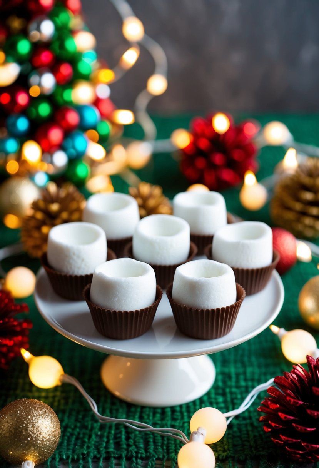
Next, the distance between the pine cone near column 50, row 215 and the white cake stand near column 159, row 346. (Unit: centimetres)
about 19.0 centimetres

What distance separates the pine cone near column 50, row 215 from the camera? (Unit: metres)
about 0.635 metres

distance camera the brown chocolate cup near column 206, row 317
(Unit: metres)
about 0.481 metres

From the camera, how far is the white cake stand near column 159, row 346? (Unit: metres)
about 0.484 metres

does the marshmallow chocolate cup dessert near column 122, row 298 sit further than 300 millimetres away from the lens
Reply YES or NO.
YES

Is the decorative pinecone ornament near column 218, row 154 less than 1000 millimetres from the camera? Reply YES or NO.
YES

